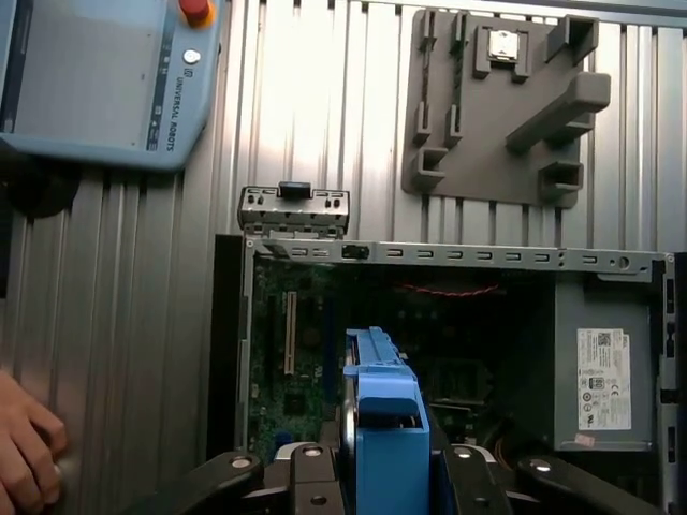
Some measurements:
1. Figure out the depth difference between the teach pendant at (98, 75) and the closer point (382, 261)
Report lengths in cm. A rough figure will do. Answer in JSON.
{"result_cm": 14}
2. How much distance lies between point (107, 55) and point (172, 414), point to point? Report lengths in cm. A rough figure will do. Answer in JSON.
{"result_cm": 39}
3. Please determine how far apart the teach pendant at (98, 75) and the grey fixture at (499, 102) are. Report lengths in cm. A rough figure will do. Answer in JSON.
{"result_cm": 44}
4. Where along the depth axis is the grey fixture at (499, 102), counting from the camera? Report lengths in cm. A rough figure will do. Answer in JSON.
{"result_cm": 49}
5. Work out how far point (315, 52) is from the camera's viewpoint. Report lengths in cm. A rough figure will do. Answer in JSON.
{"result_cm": 49}
